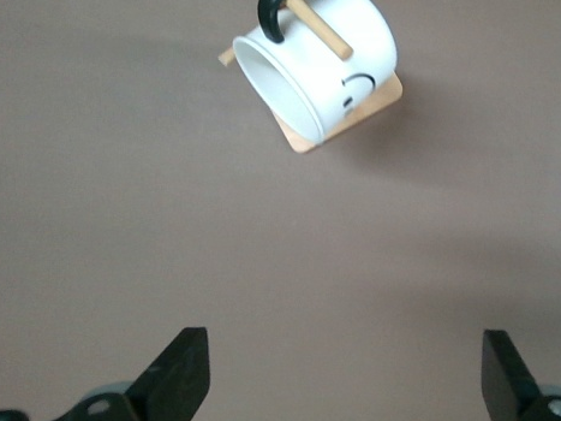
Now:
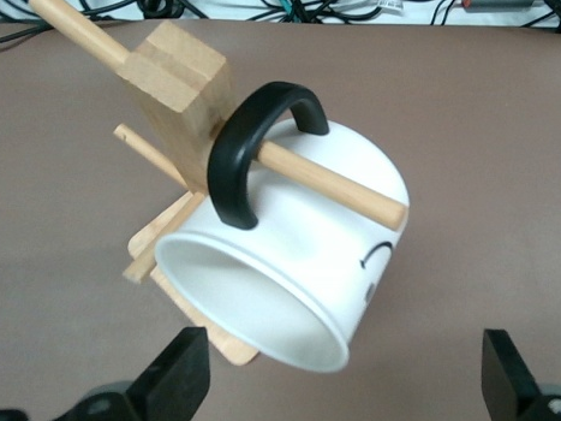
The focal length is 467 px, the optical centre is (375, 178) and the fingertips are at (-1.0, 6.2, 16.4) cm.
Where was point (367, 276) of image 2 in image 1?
[346, 91]
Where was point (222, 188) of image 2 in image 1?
[263, 16]
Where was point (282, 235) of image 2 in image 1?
[295, 51]
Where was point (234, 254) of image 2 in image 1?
[267, 57]
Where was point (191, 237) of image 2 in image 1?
[248, 41]
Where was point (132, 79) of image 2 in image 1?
out of view
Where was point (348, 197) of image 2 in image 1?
[325, 37]
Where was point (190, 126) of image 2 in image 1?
out of view
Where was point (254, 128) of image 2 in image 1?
out of view
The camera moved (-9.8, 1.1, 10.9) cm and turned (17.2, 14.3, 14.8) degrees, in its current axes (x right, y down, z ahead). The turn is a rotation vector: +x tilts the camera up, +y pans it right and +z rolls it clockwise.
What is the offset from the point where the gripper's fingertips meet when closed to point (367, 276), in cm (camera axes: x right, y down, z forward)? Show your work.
Same point in image 1: (346, 91)
Lens distortion: small
With the camera's turn undone = (346, 91) rotated by (-17.2, -14.3, -14.8) degrees = (222, 257)
Parallax in x = 222 − 367 = -145 px
Pixels from centre = 222 − 375 = -153 px
Depth = (focal length × move right − pixels from centre × move ahead) ÷ parallax = (467 × (-9.8) − (-153) × 10.9) ÷ (-145) = (-4576.6 − (-1667.7)) ÷ (-145) = -2908.9 ÷ (-145) = 20.1 cm
Right of the camera = (x − centre x) × depth ÷ focal length = (367 − 375) × 20.1 ÷ 467 = -0.3 cm
Down from the camera = (y − centre y) × depth ÷ focal length = (276 − 178) × 20.1 ÷ 467 = 4.2 cm
From the fingertips = (right, down, depth) − fingertips = (-0.3, 4.2, 20.1) − (-1.0, 6.2, 16.4) = (0.7, -2.0, 3.7) cm
Between the fingers? no
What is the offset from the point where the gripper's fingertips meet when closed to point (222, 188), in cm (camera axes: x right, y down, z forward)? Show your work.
Same point in image 1: (263, 16)
Lens distortion: small
With the camera's turn undone = (263, 16) rotated by (-17.2, -14.3, -14.8) degrees = (116, 203)
Parallax in x = 116 − 222 = -106 px
Pixels from centre = 116 − 375 = -259 px
Depth = (focal length × move right − pixels from centre × move ahead) ÷ parallax = (467 × (-9.8) − (-259) × 10.9) ÷ (-106) = (-4576.6 − (-2823.1)) ÷ (-106) = -1753.5 ÷ (-106) = 16.5 cm
Right of the camera = (x − centre x) × depth ÷ focal length = (222 − 375) × 16.5 ÷ 467 = -5.4 cm
Down from the camera = (y − centre y) × depth ÷ focal length = (188 − 178) × 16.5 ÷ 467 = 0.4 cm
From the fingertips = (right, down, depth) − fingertips = (-5.4, 0.4, 16.5) − (-1.0, 6.2, 16.4) = (-4.4, -5.8, 0.1) cm
Between the fingers? no
